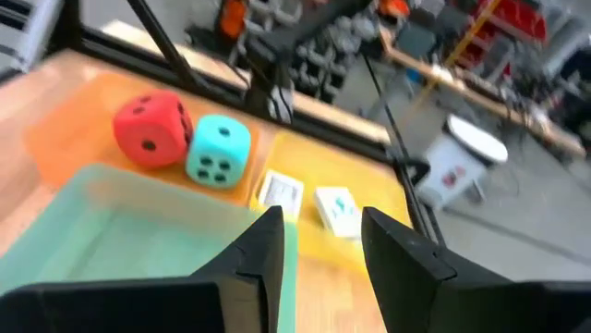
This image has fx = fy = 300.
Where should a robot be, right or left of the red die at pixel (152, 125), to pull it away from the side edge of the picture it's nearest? right
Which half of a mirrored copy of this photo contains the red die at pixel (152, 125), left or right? right
